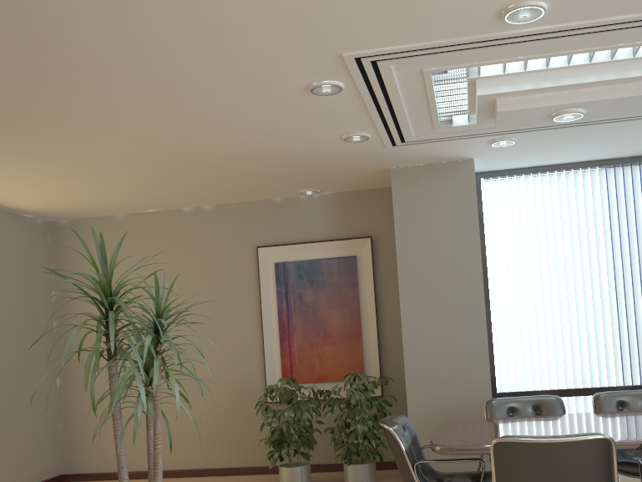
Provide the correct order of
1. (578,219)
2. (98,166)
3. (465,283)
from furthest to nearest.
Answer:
(578,219) → (465,283) → (98,166)

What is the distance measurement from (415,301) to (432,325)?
283mm

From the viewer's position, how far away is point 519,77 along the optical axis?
4776mm

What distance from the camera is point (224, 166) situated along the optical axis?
6.70m

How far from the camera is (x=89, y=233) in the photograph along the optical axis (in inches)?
343

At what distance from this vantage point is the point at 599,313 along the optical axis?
24.0ft

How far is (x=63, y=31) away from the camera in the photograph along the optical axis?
378 cm

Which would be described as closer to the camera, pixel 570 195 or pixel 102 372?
pixel 570 195

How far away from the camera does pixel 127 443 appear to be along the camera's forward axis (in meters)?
8.33

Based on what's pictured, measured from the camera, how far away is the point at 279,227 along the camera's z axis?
8.26 metres

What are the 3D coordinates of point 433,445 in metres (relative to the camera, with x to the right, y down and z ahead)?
(0.70, 1.27, 4.46)

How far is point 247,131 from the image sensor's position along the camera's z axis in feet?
18.6

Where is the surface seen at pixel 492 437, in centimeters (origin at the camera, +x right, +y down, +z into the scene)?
(109, 124, 454)

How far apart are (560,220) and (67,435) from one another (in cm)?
601

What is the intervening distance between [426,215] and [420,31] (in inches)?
124

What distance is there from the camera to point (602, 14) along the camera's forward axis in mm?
3936

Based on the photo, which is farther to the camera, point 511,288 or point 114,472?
point 114,472

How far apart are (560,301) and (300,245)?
2.81 metres

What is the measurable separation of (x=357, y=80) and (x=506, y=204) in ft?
11.3

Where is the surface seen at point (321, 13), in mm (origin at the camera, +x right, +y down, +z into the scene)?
(2, -1112, 3742)

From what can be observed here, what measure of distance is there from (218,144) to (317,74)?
1.62 metres

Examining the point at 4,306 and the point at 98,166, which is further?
the point at 4,306

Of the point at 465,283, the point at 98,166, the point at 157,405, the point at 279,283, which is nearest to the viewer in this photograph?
the point at 157,405
